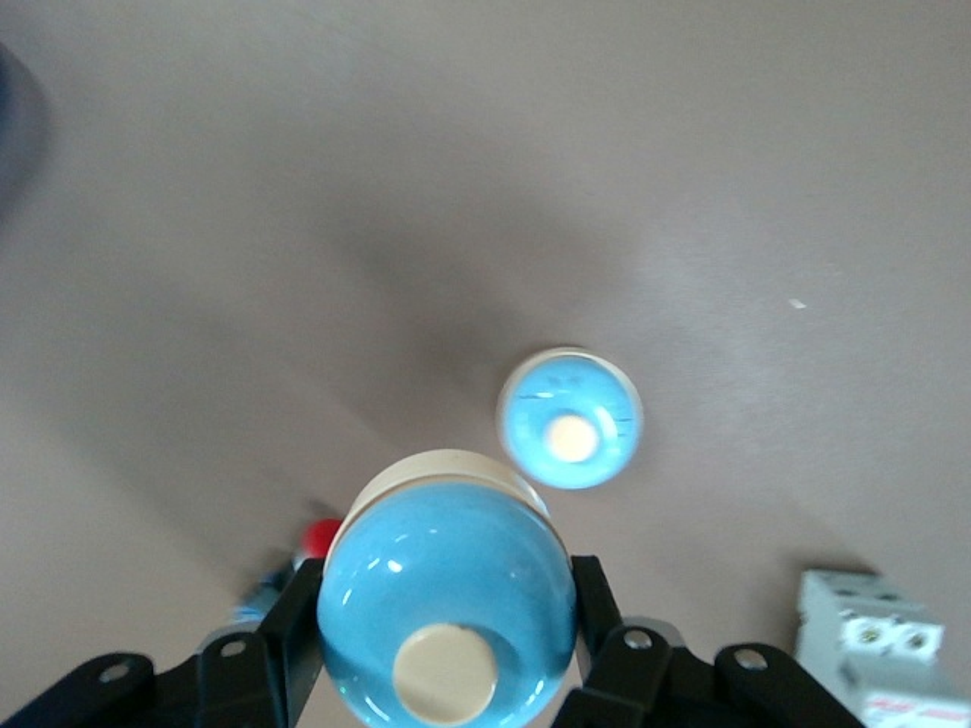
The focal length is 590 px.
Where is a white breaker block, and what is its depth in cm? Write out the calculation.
Pixel: (880, 645)
Opposite edges: (795, 648), (939, 648)
Size in the image = 939 - 795 = 144 px
Real size ≈ 5.9 cm
Distance from the camera = focal length * real size / size in the image = 590 * 5.9 / 144 = 24.2 cm
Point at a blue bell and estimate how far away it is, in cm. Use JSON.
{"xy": [448, 608], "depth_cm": 11.4}
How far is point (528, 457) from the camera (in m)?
0.254
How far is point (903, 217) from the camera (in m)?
0.247
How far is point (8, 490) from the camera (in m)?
0.332
